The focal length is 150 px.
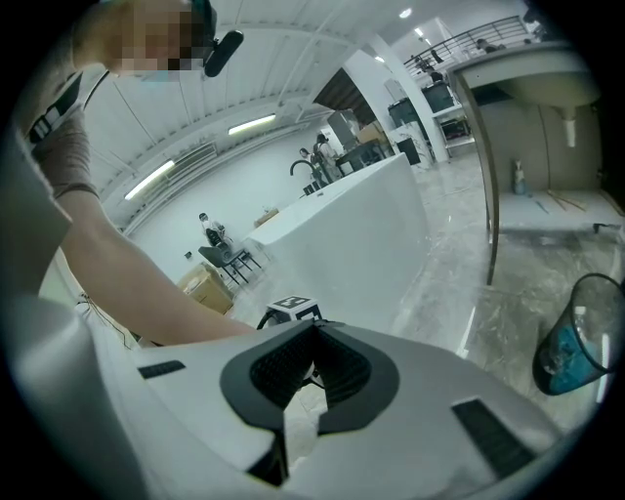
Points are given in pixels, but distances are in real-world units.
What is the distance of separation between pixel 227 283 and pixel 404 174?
3235mm

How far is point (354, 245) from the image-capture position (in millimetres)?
439

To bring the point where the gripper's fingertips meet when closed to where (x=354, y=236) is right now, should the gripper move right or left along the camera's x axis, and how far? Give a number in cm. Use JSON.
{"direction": "right", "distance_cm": 13.5}

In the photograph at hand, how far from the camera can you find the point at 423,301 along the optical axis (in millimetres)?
550

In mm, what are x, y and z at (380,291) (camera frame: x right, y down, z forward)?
(262, 166, 532)

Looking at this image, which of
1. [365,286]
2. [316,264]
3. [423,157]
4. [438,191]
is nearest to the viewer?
[316,264]

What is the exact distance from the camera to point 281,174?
414.9cm

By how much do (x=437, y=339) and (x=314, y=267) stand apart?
534mm

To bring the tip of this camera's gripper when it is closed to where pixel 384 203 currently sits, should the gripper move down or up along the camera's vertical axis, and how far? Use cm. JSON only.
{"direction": "up", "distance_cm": 21.8}

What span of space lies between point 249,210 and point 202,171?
1609mm

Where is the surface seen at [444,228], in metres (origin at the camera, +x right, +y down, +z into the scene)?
(0.888, -0.139, 0.795)

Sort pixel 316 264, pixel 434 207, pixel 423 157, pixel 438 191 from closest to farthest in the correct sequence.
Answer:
pixel 316 264, pixel 434 207, pixel 438 191, pixel 423 157

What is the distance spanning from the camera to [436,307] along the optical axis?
1.612 ft

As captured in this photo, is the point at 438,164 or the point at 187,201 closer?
the point at 438,164

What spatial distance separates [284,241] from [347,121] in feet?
13.754

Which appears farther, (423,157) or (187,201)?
(187,201)

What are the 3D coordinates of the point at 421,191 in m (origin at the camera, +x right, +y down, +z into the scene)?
(1.250, -0.656, 1.418)

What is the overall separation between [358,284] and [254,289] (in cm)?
160.0

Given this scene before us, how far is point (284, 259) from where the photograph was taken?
38.1 centimetres

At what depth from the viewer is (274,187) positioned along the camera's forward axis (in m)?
4.108

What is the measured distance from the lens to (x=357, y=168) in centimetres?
327.4

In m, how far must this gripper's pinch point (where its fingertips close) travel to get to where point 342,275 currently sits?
0.339

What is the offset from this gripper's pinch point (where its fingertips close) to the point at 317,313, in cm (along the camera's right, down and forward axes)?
(1.6, 5.9, 13.5)

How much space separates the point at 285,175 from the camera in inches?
165.67

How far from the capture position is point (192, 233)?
3.270 metres

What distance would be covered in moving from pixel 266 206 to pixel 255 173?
101.9cm

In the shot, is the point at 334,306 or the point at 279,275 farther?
the point at 279,275
